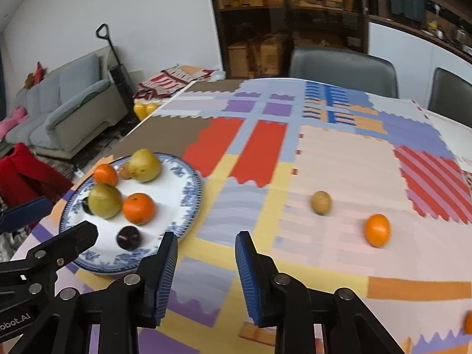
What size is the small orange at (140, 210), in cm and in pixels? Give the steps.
Actual size ~ 3.9 cm
Opposite edges: (129, 195), (148, 221)
Size in pixels = sqrt((148 - 129)**2 + (221 - 195)**2) = 32 px
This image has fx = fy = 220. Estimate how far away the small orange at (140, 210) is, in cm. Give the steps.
Distance from the camera = focal length * actual size / size in pixels = 220 * 3.9 / 32 = 26.8 cm
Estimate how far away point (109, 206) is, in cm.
26.3
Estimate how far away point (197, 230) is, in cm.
25.0
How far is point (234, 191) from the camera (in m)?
0.286
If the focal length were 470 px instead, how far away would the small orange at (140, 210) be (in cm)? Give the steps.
Distance from the camera = focal length * actual size / size in pixels = 470 * 3.9 / 32 = 57.3 cm
